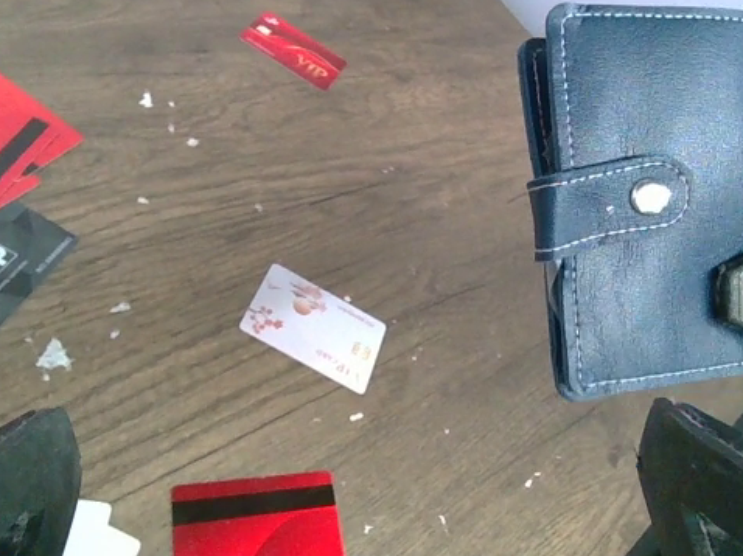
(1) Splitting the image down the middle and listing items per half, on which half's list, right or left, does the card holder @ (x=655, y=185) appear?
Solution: Right.
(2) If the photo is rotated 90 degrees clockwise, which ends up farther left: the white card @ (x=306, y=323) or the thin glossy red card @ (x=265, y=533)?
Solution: The thin glossy red card.
